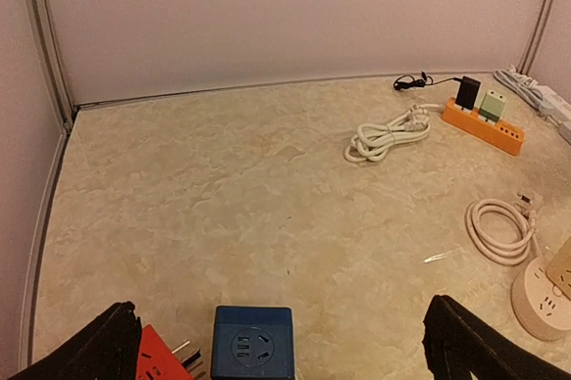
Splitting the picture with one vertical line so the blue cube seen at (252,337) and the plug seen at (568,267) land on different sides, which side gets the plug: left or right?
right
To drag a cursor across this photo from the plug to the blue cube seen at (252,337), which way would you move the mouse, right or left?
left
